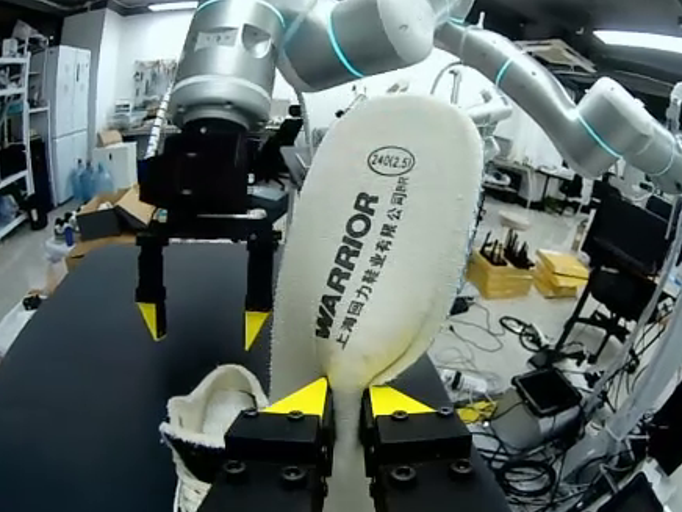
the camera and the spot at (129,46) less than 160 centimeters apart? no
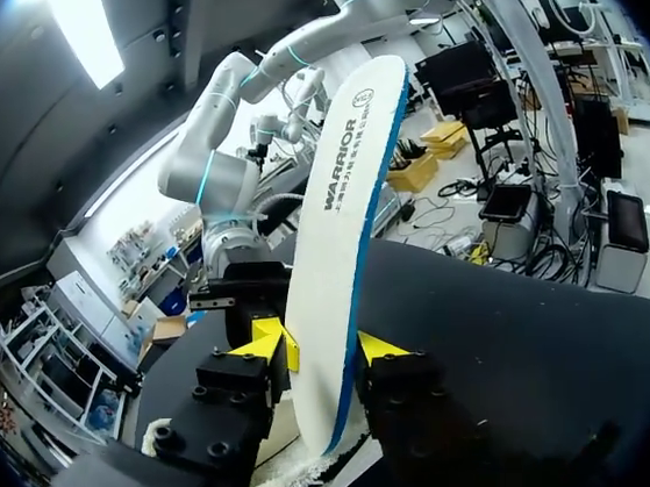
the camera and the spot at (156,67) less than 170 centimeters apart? no
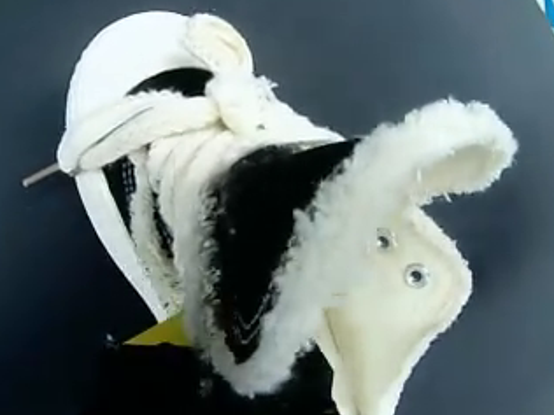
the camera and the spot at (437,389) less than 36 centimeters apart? yes
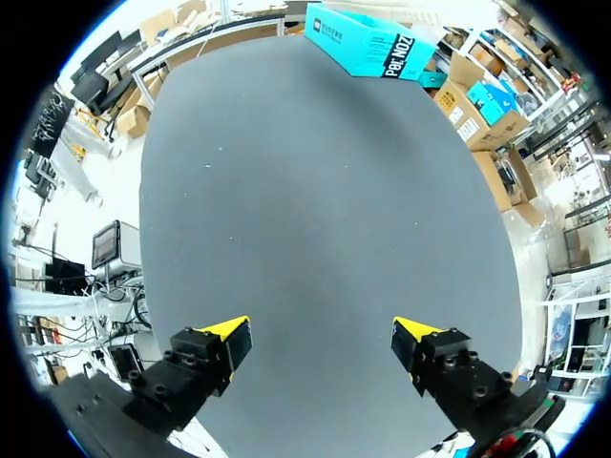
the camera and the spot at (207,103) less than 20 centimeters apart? no
